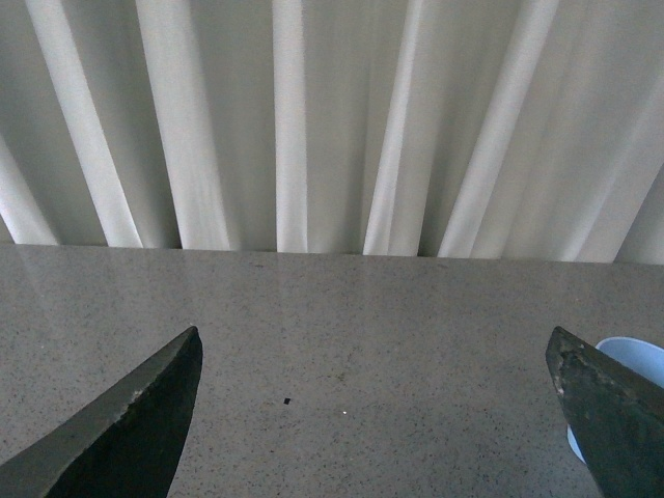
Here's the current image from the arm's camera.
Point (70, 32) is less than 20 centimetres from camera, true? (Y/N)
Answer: N
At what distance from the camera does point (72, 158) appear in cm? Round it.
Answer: 60 centimetres
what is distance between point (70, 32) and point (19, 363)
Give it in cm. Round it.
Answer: 37 centimetres
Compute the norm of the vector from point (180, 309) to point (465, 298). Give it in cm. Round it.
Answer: 38 centimetres
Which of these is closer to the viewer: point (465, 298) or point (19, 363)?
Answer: point (19, 363)
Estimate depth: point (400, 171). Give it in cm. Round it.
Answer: 55 centimetres
